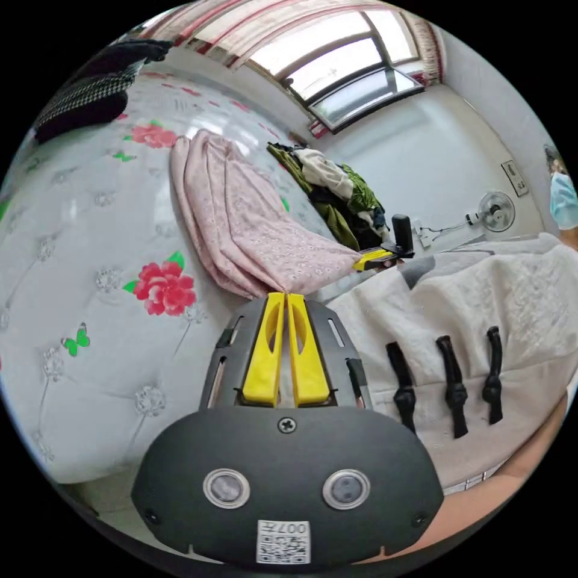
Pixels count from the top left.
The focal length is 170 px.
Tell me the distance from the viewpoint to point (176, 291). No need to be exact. 21 cm
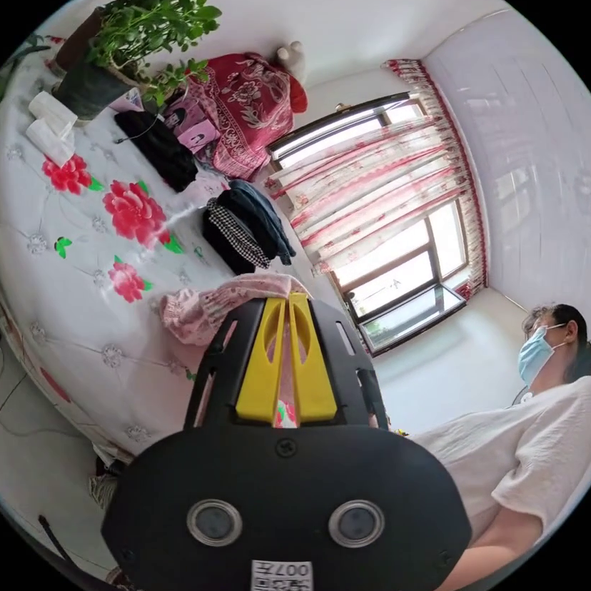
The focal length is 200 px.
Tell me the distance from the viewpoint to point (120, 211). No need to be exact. 34 cm
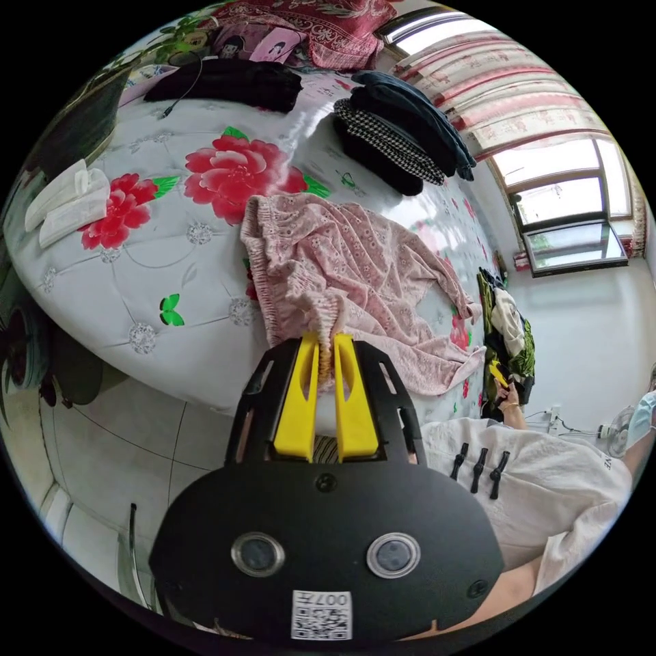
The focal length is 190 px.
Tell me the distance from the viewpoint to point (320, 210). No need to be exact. 28 cm
